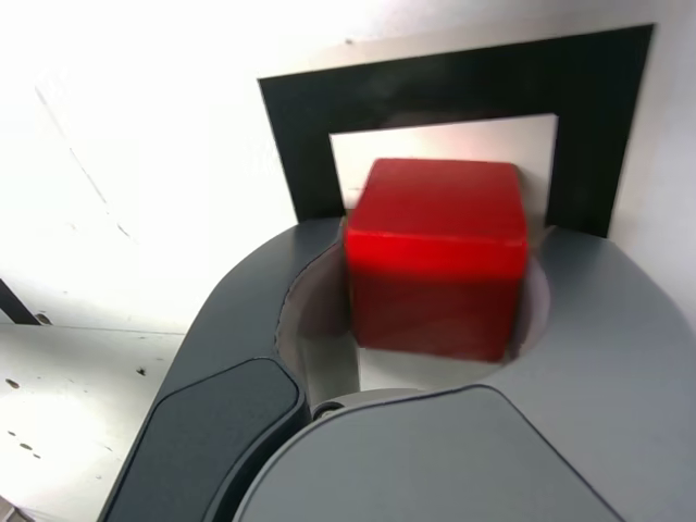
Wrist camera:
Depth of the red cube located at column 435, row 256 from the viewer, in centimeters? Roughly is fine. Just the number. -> 9
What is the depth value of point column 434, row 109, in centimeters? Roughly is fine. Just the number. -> 11
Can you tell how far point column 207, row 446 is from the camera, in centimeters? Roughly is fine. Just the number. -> 6
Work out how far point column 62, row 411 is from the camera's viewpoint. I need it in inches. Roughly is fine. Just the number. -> 12
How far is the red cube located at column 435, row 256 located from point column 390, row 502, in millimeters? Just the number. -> 56
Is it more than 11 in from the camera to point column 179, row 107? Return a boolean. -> False
